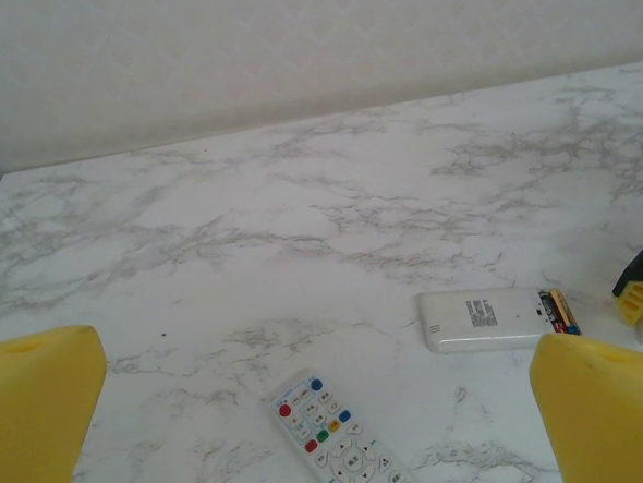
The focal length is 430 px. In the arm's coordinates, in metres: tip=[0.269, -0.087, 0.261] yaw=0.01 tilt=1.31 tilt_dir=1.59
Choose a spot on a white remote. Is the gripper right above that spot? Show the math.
White remote: at (330, 436)
Going straight down, the gripper lands: below the image
Gap right in the image ≈ -0.003 m
Gap up in the image ≈ 0.061 m
Image right, in the arm's axes = (cos(yaw), sin(yaw)) = (cos(0.01), sin(0.01)) = (1.000, 0.010)
Image up, in the arm's axes = (-sin(yaw), cos(yaw)) = (-0.010, 1.000)
Move = gap right × image right + gap up × image up = -0.003 × (1.000, 0.010) + 0.061 × (-0.010, 1.000) = (-0.004, 0.061) m
New position = tip + move = (0.269, -0.087) + (-0.004, 0.061) = (0.265, -0.026) m
Distance to move = √((-0.004)² + 0.061²) = 0.061 m
Lined up (within 0.02 m)? 0.061 ≥ 0.02, so no
